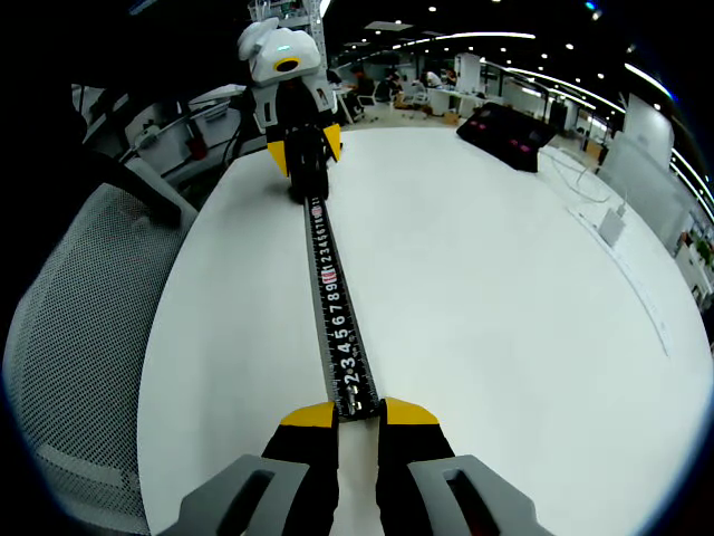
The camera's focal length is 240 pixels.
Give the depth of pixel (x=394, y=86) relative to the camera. Roughly 347.1 centimetres.
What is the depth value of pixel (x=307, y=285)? Roughly 19.0 centimetres.
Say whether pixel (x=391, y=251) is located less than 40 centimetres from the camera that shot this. Yes.
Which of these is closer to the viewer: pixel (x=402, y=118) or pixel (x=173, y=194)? Pixel (x=173, y=194).
